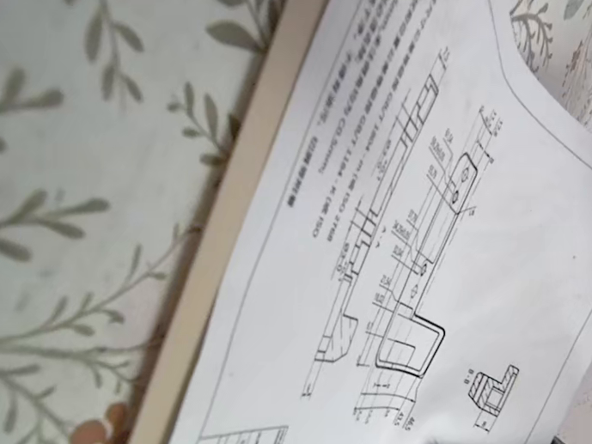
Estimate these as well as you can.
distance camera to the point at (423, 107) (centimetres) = 15.1
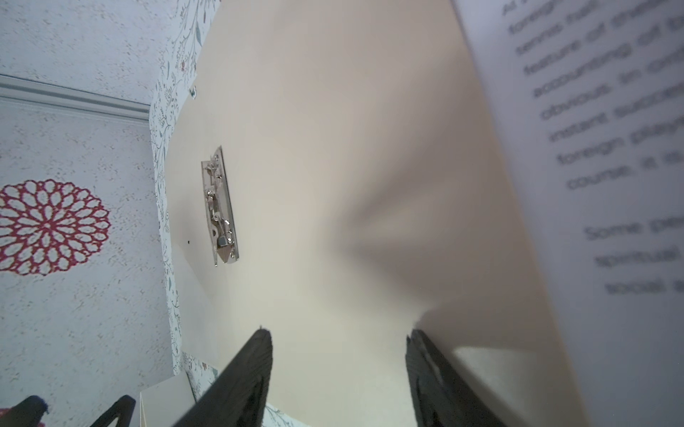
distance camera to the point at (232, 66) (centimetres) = 20.4
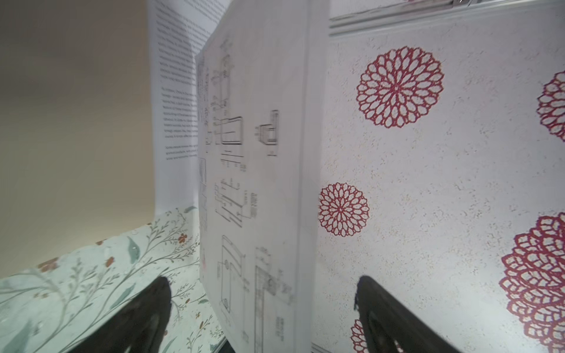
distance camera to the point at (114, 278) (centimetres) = 20.8
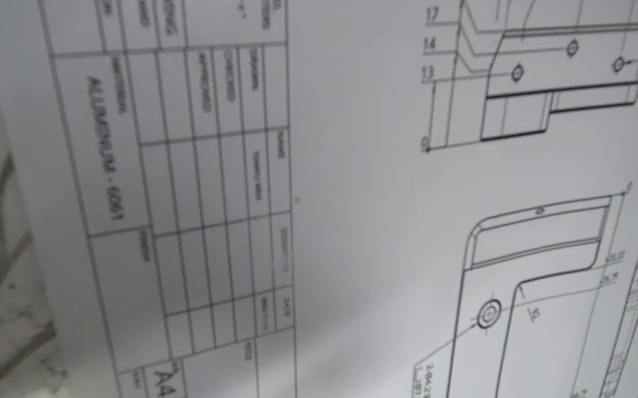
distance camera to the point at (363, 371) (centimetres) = 11.4
